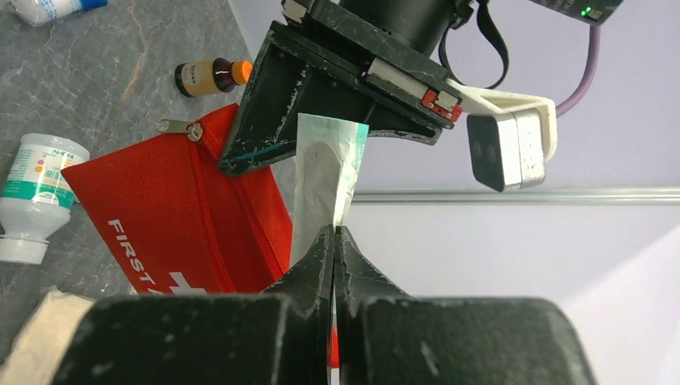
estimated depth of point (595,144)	28.5 inches
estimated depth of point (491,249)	30.9 inches
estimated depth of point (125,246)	8.8 inches
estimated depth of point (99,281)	13.8 inches
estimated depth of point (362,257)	4.1 inches
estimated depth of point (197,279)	8.4 inches
